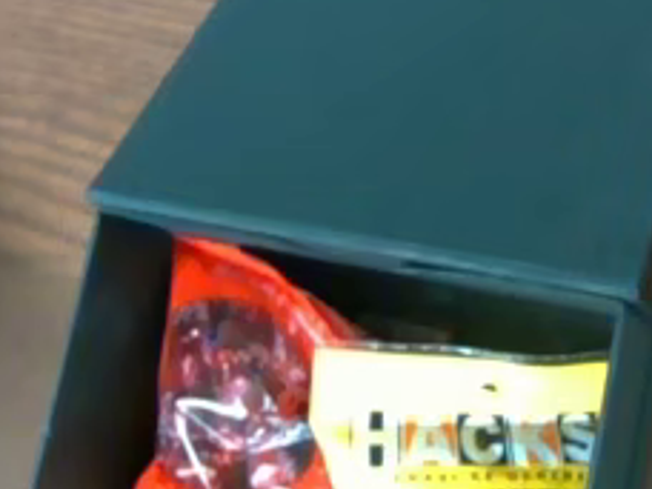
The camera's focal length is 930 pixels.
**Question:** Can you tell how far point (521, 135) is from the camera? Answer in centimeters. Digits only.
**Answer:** 31.4

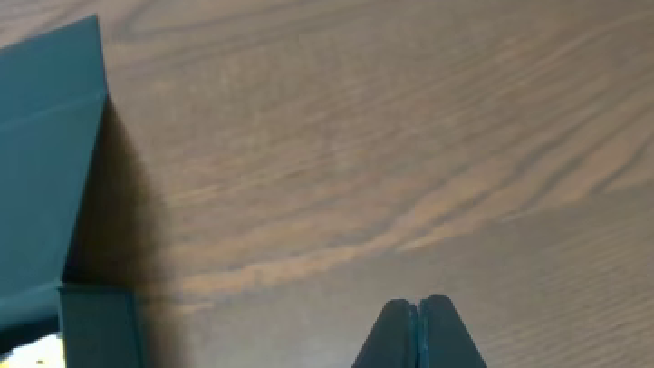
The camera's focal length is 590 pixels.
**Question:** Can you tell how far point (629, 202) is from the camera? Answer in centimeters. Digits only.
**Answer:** 38.6

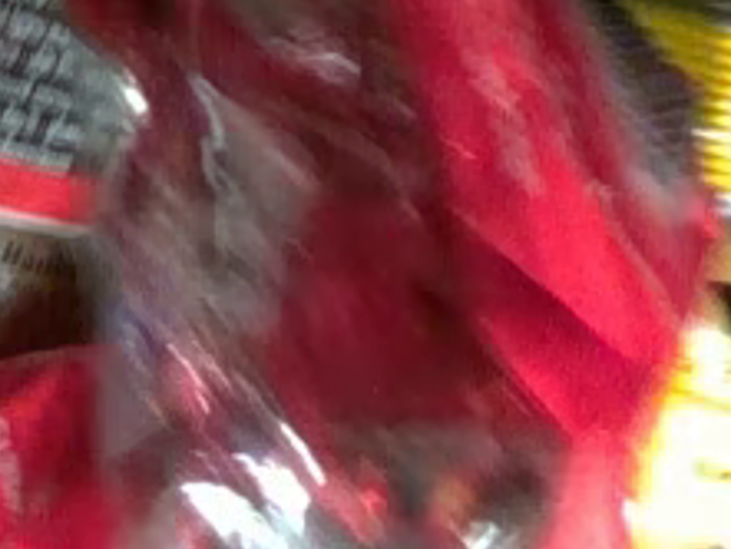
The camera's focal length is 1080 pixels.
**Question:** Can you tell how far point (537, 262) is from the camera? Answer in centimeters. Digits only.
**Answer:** 10.5

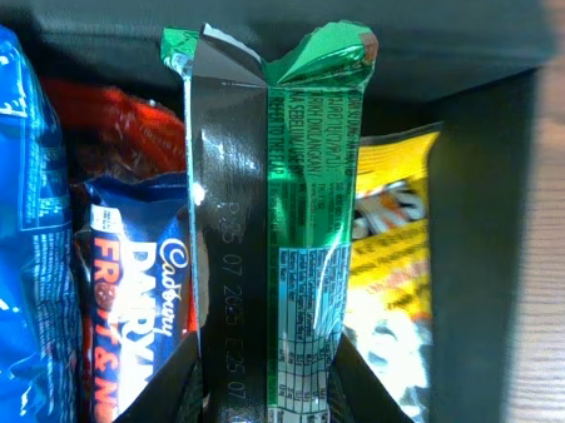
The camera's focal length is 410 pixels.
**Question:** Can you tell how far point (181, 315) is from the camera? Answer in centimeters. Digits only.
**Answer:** 13.1

